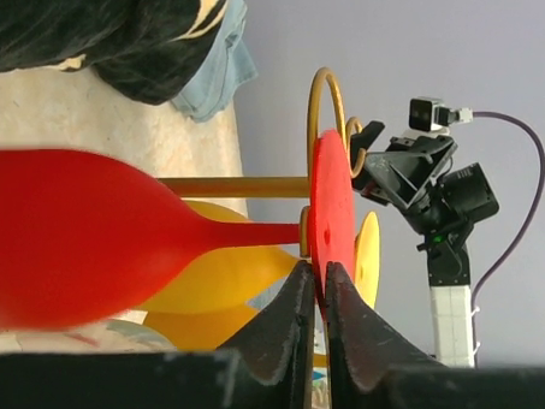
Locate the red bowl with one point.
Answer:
[46, 238]

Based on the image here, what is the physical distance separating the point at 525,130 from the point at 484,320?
0.422m

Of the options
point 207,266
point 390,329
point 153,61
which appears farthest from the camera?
point 153,61

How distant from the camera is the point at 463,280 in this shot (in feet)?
2.041

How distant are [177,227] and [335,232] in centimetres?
5.4

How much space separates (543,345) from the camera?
0.973 m

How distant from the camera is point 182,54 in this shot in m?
0.537

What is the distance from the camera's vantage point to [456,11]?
2.727ft

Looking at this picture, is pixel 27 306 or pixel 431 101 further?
pixel 431 101

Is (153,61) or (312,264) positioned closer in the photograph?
(312,264)

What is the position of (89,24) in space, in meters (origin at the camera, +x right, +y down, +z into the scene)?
(-0.131, -0.130, 0.354)

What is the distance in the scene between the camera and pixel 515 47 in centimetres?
81.8

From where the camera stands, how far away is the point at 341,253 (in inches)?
6.49

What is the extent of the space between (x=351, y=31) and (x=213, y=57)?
0.296 meters

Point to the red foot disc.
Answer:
[332, 194]

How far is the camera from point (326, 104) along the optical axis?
0.957m

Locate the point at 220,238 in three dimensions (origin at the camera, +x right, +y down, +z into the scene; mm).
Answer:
(-18, 12, 167)

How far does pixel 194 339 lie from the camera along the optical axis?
13.15 inches

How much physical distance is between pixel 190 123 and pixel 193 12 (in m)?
0.327
